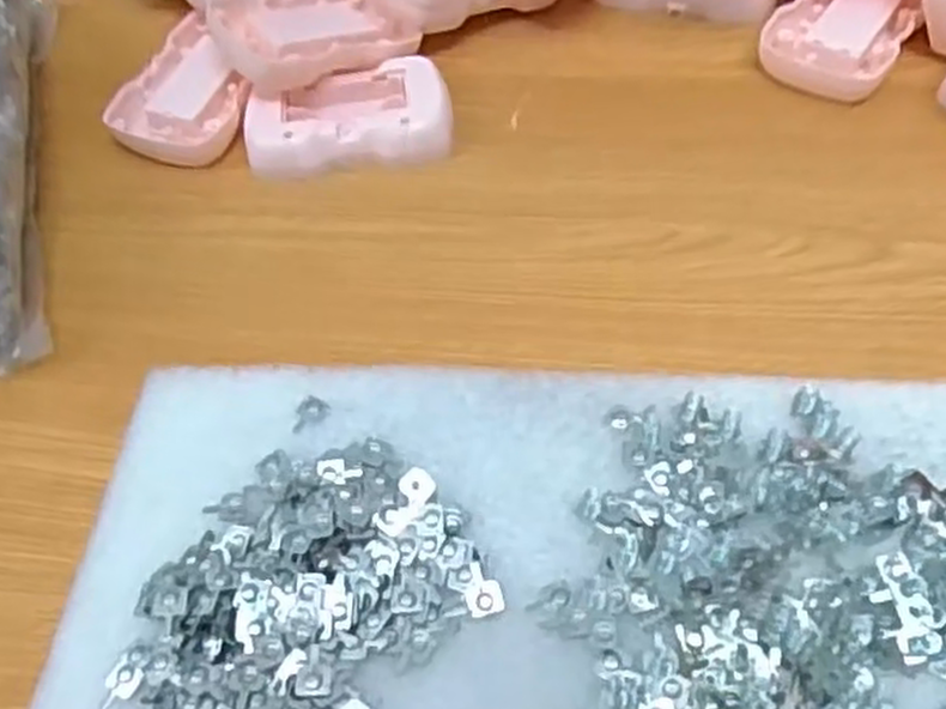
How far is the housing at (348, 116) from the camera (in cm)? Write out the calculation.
Edges: (243, 133), (450, 104)
Actual size ~ 9.0 cm
Apparent size = sqrt((450 - 243)**2 + (133 - 104)**2) = 209 px
Focal length ~ 960 px
Depth = focal length * actual size / apparent size = 960 * 9.0 / 209 = 41.3 cm
